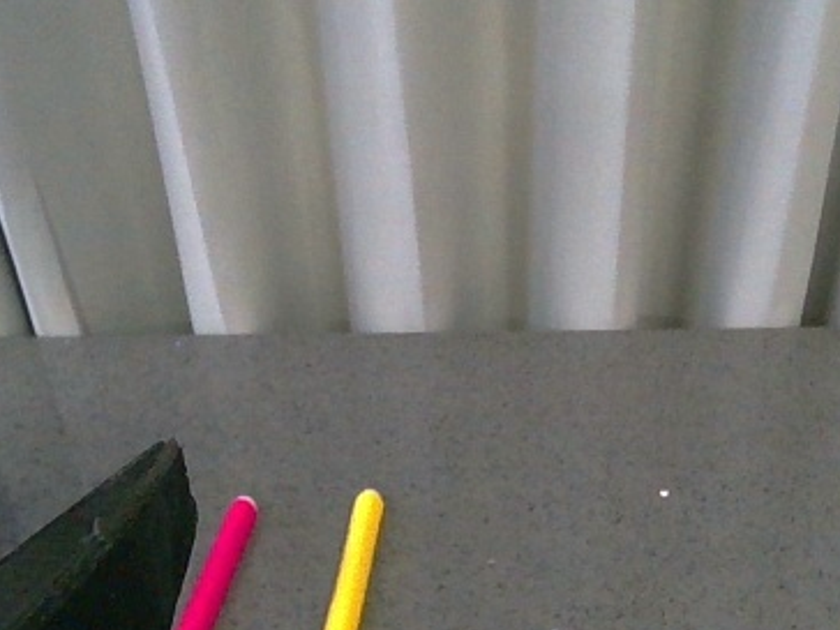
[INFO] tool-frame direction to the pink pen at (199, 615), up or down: down
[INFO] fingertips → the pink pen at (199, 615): 15.1 in
